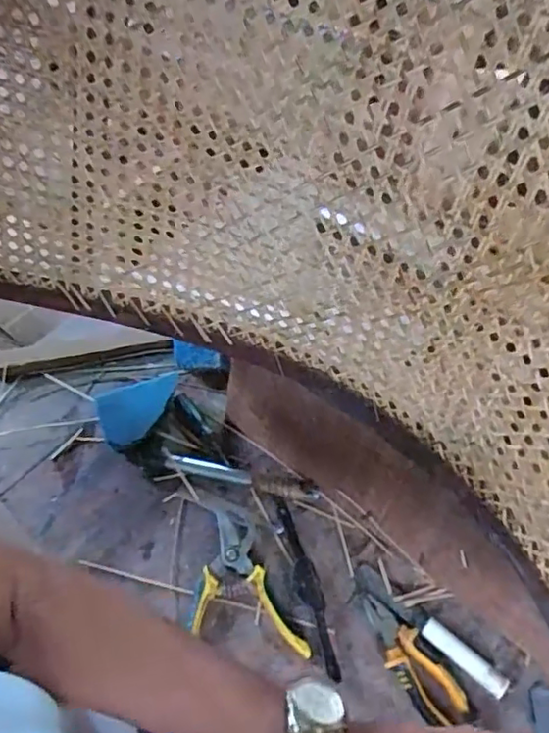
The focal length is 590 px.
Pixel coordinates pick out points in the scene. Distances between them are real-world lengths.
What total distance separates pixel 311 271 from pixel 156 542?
0.393 metres

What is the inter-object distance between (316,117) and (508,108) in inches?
6.11

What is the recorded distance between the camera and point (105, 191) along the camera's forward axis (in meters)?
0.588

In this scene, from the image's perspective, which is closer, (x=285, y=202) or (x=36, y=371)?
(x=285, y=202)

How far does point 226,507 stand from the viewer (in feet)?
2.495

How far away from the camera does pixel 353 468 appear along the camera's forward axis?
705 mm

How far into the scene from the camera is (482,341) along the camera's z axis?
0.508 meters

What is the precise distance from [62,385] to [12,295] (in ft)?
0.676

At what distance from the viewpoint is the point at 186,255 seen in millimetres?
619

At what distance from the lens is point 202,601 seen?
2.216 ft

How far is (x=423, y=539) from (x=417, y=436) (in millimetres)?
138

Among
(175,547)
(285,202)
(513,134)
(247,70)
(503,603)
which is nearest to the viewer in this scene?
(513,134)

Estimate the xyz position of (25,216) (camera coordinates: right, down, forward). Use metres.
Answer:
(-0.264, -0.159, 0.615)

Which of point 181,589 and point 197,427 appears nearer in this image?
point 181,589

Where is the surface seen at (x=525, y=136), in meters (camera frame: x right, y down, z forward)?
(0.183, -0.167, 0.423)

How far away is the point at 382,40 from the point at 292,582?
566mm

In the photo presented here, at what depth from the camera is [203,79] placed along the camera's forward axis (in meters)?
0.504

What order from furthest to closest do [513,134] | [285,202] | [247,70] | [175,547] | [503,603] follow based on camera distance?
[175,547]
[503,603]
[285,202]
[247,70]
[513,134]

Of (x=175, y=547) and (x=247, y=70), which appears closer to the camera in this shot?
(x=247, y=70)

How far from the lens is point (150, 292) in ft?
2.173

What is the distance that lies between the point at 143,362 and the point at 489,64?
62.4 cm

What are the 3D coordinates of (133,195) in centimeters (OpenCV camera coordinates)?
(-14.2, -17.2, 58.5)

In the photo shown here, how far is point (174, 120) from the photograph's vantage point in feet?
1.729
